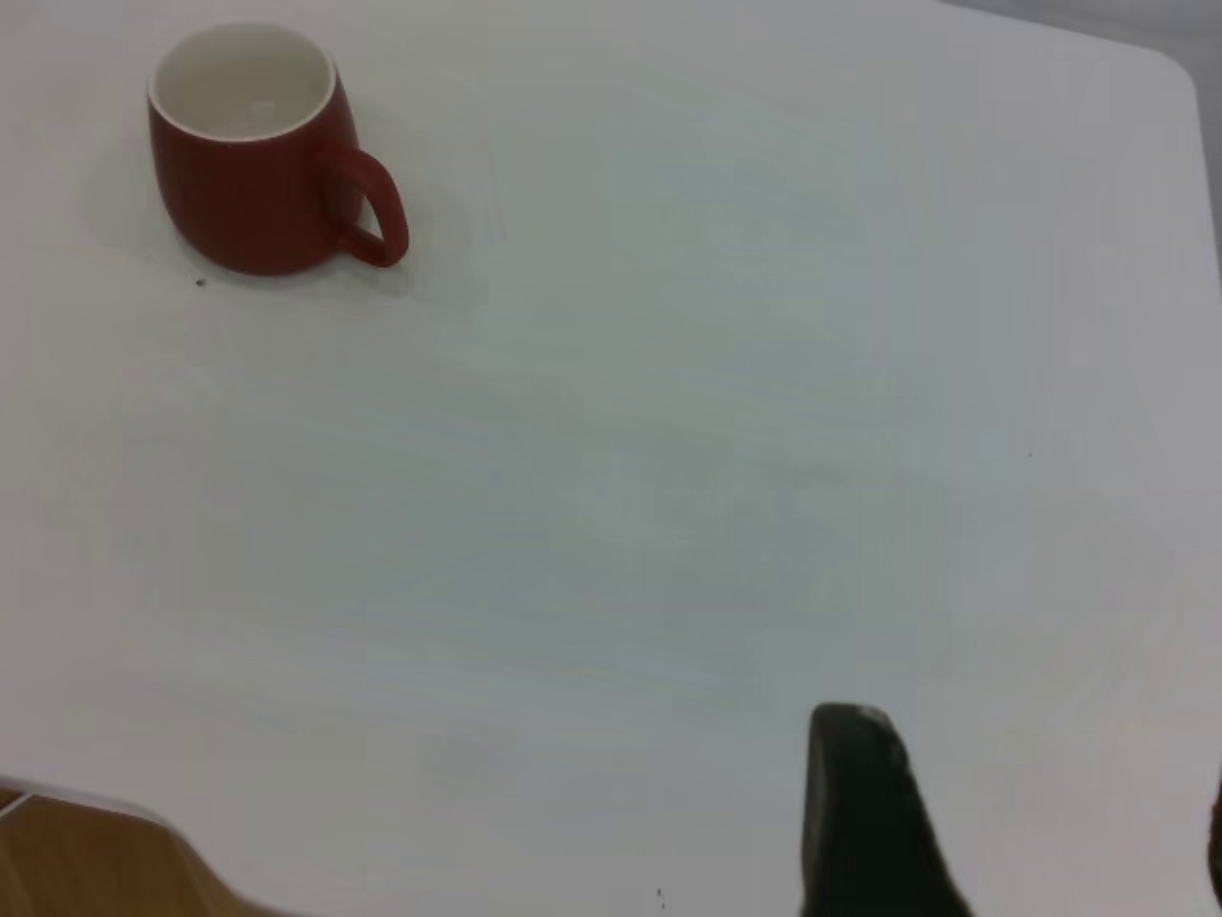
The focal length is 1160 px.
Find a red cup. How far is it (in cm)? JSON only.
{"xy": [258, 163], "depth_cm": 51.6}
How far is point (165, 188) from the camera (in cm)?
55.1
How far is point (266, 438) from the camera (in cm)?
53.6
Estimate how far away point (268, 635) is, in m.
0.489
